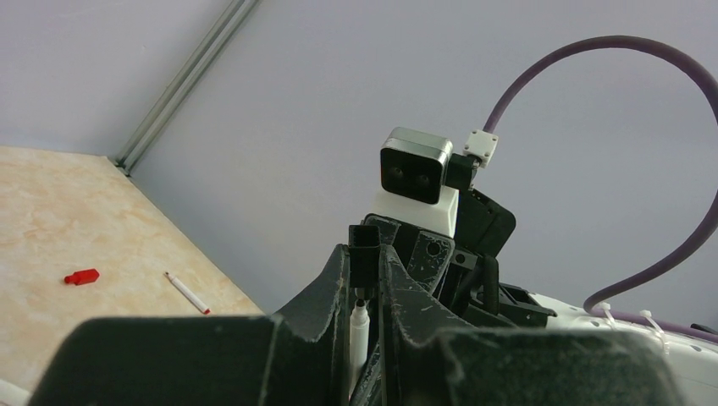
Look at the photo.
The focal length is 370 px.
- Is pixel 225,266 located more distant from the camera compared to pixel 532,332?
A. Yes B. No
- A
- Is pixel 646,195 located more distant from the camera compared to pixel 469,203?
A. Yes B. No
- A
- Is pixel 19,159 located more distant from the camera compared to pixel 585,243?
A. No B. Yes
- A
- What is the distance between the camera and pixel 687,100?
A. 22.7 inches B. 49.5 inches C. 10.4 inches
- A
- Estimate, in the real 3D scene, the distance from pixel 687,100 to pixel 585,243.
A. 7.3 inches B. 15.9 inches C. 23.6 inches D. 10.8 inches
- D
